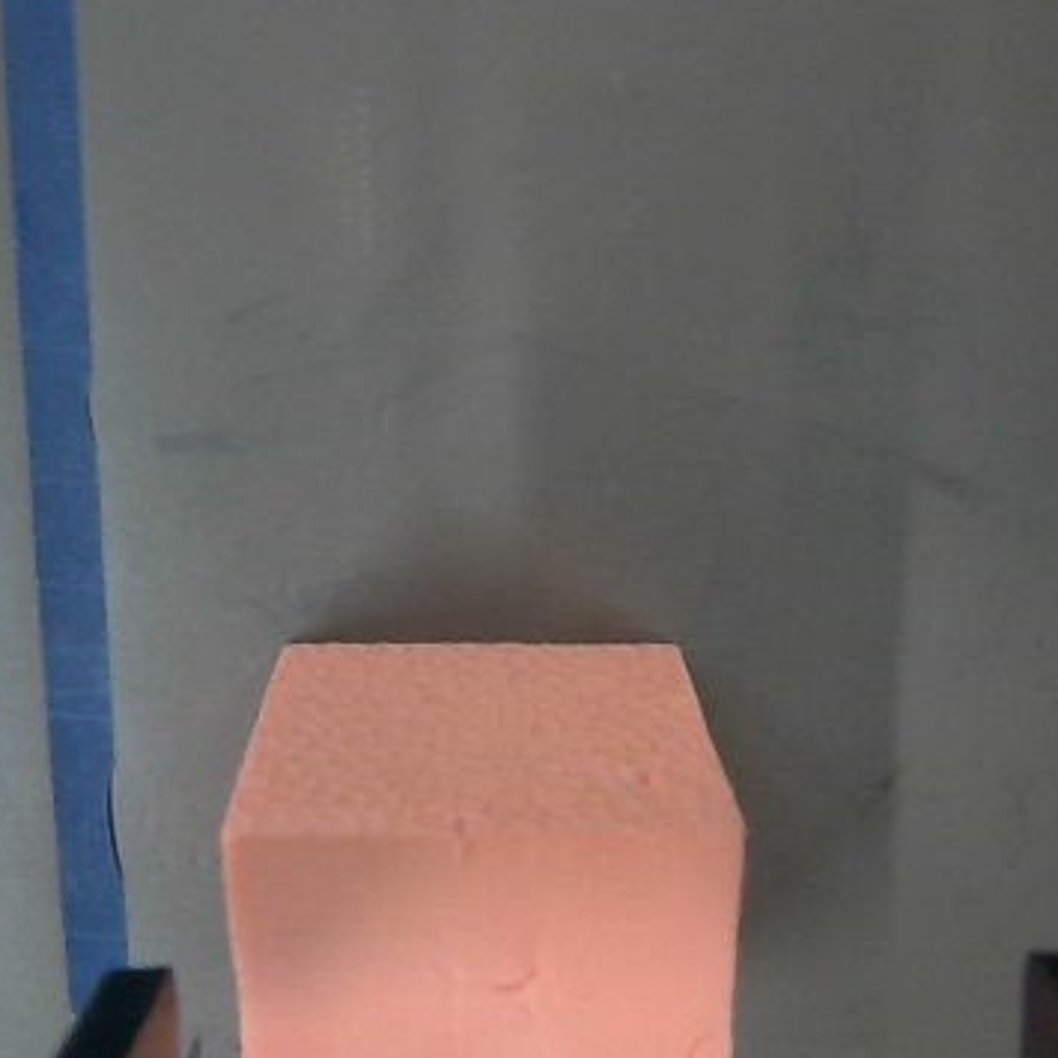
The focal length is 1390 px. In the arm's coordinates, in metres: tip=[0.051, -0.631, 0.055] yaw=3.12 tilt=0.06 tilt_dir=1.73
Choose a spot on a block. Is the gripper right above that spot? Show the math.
Block: pixel (487, 922)
Where the gripper would land: (592, 992)
Error right in the picture ≈ -0.011 m
Error up in the picture ≈ 0.012 m
Picture right, in the arm's axes = (cos(yaw), sin(yaw)) = (cos(3.12), sin(3.12)) = (-1.000, 0.022)
Picture up, in the arm's axes = (-sin(yaw), cos(yaw)) = (-0.022, -1.000)
Move = error right × picture right + error up × picture up = -0.011 × (-1.000, 0.022) + 0.012 × (-0.022, -1.000) = (0.011, -0.012) m
Target = tip + move = (0.051, -0.631) + (0.011, -0.012) = (0.062, -0.643) m
Length of the move = √(0.011² + (-0.012)²) = 0.016 m
Lined up (within 0.02 m)? 0.016 < 0.02, so yes
